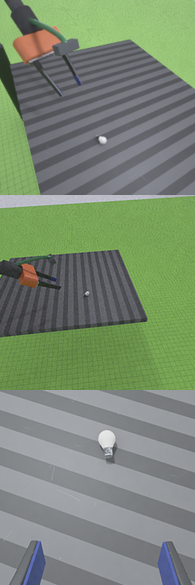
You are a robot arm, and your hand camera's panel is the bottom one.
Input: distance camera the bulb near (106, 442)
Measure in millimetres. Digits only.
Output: 271
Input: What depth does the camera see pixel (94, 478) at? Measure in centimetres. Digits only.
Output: 27.6
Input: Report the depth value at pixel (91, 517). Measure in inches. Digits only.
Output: 10.2
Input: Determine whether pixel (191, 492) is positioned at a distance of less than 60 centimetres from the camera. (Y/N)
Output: Y
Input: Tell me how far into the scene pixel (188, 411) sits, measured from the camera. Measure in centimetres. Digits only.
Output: 30.7
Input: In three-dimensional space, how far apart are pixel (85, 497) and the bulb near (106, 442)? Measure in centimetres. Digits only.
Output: 7.7
